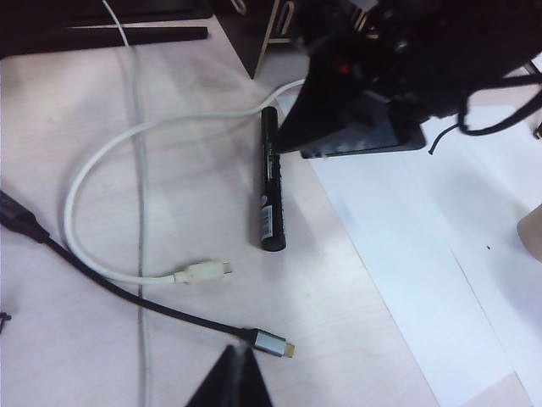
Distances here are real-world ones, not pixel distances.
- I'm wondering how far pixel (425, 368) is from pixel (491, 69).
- 0.204 metres
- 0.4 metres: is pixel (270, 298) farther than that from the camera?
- no
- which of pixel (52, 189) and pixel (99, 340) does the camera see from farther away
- pixel (52, 189)
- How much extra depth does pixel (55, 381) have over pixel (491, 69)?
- 0.035 metres
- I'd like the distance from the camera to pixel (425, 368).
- 0.275 metres
